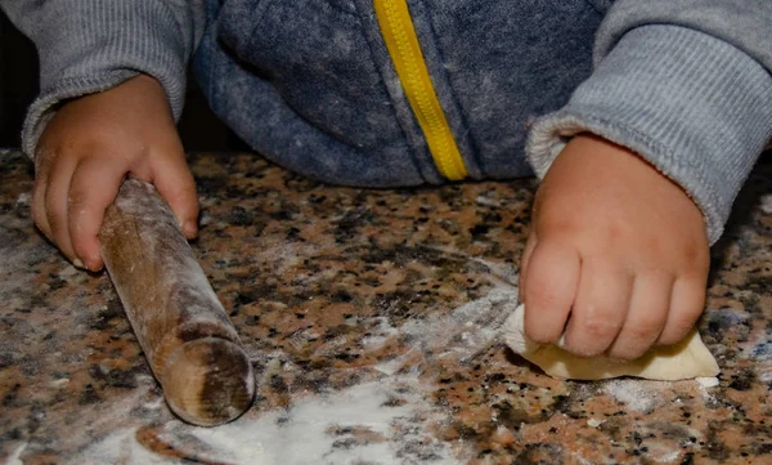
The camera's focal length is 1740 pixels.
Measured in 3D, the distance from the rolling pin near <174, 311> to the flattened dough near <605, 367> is 6.5 in.
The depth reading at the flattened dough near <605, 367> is 26.2 in.
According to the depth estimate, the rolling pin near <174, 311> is 25.0 in from the camera.
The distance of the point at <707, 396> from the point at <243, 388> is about 6.9 in.
